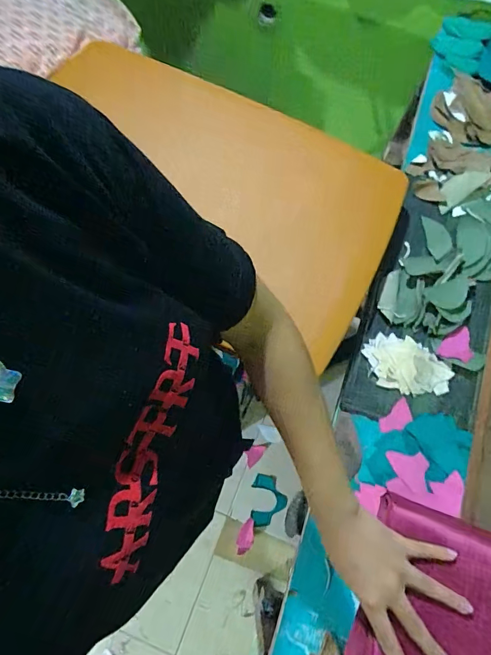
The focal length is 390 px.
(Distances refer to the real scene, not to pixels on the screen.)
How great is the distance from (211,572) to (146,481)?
45.76 inches

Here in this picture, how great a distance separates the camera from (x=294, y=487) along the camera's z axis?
4.076 feet

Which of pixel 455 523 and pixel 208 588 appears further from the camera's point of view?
pixel 208 588

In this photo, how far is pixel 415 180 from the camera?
2.836ft

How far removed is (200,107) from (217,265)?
0.70m

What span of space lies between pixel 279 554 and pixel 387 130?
151.7 cm

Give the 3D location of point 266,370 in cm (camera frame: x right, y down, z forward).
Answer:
(2.1, 4.3, 38.6)

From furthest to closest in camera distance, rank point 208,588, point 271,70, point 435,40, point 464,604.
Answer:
point 271,70 → point 208,588 → point 435,40 → point 464,604

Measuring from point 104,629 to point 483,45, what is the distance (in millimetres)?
1327

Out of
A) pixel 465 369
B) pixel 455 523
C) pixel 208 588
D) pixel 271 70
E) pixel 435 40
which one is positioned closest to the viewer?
pixel 455 523

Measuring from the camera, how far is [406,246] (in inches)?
31.92

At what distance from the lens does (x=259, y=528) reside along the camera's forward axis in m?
1.24

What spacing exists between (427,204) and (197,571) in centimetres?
121.6

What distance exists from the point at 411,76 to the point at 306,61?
346mm

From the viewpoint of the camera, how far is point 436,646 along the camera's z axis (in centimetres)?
36.5

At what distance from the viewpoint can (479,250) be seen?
801 mm

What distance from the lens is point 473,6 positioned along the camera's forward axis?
101.2 centimetres

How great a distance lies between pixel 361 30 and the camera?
3.821 ft

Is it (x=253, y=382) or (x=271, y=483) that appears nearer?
(x=253, y=382)

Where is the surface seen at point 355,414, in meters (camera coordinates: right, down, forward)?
(0.209, 0.165, 0.736)

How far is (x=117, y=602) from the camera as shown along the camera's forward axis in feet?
0.93

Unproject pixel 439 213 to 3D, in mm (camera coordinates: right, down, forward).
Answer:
(419, -247, 840)

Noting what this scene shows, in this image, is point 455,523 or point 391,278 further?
point 391,278
